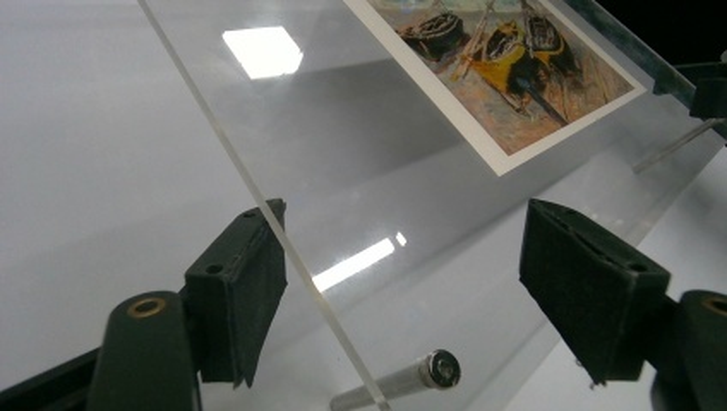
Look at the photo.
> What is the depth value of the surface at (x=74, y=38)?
Approximately 0.17 m
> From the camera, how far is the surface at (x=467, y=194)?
Approximately 0.20 m
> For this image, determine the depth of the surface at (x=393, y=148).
Approximately 0.20 m
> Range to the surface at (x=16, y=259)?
Approximately 0.12 m
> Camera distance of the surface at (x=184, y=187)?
Approximately 0.15 m
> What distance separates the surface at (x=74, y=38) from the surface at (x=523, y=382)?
Approximately 0.26 m
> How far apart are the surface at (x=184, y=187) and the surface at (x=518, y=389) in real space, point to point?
Approximately 0.16 m
